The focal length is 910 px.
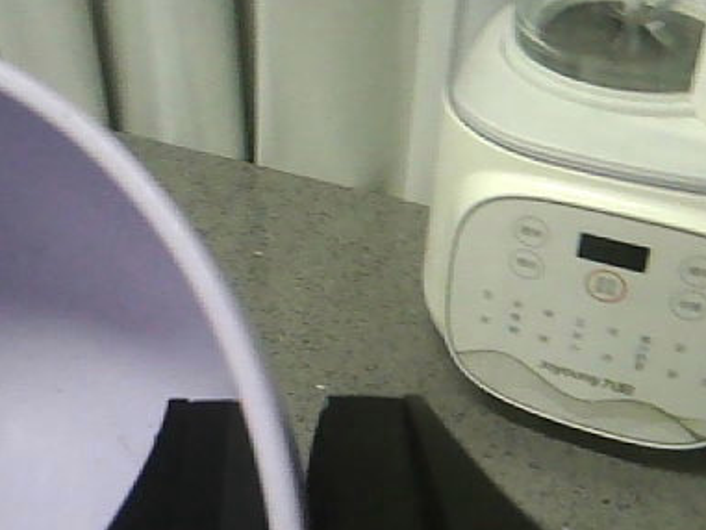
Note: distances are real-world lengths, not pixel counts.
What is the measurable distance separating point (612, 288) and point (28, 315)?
0.34 meters

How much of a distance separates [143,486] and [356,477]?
0.02 meters

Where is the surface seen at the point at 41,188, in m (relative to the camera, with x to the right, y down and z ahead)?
(-0.043, -0.011, 0.126)

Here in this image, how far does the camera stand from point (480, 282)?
0.46m

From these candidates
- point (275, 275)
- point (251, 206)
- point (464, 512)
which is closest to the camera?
point (464, 512)

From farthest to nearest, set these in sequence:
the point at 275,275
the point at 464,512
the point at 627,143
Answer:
the point at 275,275 → the point at 627,143 → the point at 464,512

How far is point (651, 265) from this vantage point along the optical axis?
422 millimetres

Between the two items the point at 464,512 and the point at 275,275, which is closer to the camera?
the point at 464,512

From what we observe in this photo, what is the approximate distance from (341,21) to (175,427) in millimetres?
560

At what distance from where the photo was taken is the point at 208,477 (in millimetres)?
92

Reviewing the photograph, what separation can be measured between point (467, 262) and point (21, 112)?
1.196 feet

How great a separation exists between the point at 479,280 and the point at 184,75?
342 millimetres

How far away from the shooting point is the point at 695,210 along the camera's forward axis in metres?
0.41

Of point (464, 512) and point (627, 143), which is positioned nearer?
point (464, 512)

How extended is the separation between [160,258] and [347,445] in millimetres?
40

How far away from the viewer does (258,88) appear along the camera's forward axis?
0.68 metres

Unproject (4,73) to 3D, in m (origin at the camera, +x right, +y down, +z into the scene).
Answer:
(-0.039, -0.022, 0.102)

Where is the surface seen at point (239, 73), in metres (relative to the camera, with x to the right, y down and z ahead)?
(-0.086, -0.147, 0.692)

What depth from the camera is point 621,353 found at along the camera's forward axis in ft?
1.49

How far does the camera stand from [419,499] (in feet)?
0.31

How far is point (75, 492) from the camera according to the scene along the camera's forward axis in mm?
146

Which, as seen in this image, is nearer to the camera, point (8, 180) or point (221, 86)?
point (8, 180)

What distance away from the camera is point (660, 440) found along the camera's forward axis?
0.47m
